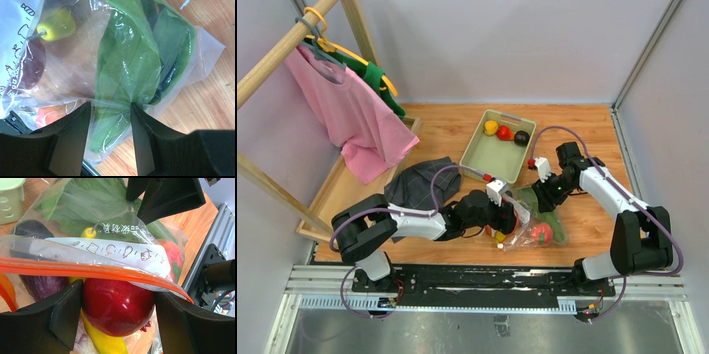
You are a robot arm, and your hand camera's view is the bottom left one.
farther target (the orange zip strip at (73, 268), the spot at (64, 281)): The spot at (64, 281)
depth at the spot at (190, 272): 0.320 m
nearest to cam (the glossy red round fruit at (117, 304)|the yellow banana at (99, 339)): The glossy red round fruit
range to the spot at (97, 335): 0.144 m
less depth (the spot at (91, 280) vs the spot at (167, 193)): The spot at (91, 280)
deeper object, the spot at (162, 252) vs the spot at (28, 247): The spot at (162, 252)
